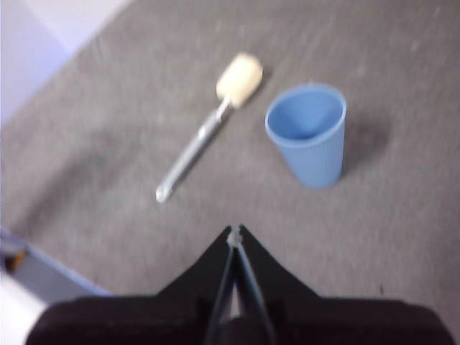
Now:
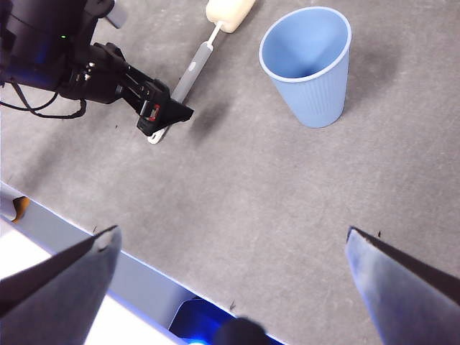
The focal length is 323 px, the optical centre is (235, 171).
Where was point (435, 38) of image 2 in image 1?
[421, 114]
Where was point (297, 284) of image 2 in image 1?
hidden
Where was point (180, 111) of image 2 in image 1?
moved
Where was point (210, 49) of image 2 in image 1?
[220, 118]
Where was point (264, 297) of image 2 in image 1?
out of view
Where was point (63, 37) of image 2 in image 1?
moved
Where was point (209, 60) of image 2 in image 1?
[217, 129]
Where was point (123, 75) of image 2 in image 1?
moved
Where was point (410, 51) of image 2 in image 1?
[398, 125]
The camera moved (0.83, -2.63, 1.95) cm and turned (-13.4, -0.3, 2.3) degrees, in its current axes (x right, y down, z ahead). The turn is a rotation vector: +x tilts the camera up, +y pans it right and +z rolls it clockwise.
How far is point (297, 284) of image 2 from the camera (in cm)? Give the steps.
Match in image 1: hidden, so can't triangulate
Depth by eye ≈ 32.1 cm
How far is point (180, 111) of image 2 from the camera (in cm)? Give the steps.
Match in image 1: it moved, so can't triangulate
Depth by eye ≈ 39.1 cm
